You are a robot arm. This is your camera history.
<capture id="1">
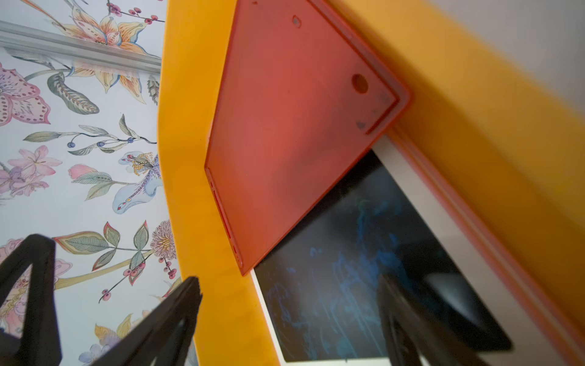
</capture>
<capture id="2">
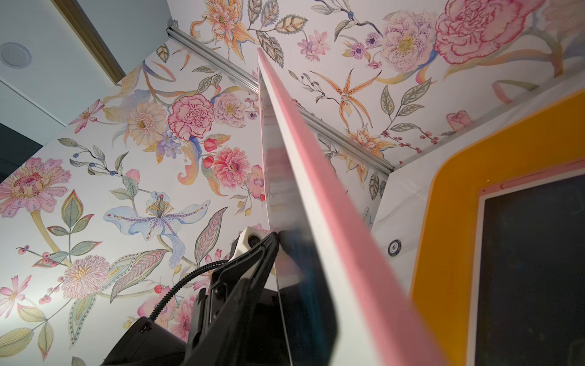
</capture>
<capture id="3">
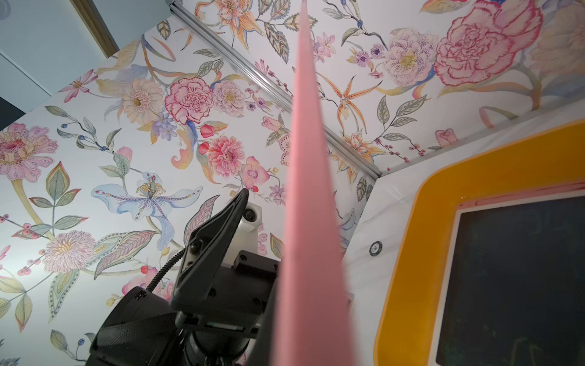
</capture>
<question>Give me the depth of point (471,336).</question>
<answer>0.260 metres.</answer>
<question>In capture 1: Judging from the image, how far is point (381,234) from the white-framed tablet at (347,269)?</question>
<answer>0.031 metres.</answer>
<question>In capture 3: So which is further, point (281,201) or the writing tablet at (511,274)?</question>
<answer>Point (281,201).</answer>
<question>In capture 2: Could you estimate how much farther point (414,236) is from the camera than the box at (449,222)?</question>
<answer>0.124 metres.</answer>
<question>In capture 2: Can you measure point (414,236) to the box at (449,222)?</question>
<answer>0.136 metres.</answer>
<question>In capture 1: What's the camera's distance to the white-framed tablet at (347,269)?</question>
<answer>0.119 metres.</answer>
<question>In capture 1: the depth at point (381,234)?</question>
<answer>0.102 metres.</answer>
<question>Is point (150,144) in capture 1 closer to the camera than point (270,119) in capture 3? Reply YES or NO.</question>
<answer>YES.</answer>
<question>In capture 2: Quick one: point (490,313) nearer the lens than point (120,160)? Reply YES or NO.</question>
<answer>YES.</answer>
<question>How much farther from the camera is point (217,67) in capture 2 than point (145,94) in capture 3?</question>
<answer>0.128 metres.</answer>
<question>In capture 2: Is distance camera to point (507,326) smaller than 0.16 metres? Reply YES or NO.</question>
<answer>NO.</answer>
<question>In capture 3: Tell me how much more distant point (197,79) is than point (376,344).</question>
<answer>0.418 metres.</answer>
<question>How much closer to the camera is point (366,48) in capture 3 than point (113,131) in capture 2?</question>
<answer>0.122 metres.</answer>
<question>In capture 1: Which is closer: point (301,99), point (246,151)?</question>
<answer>Point (301,99).</answer>
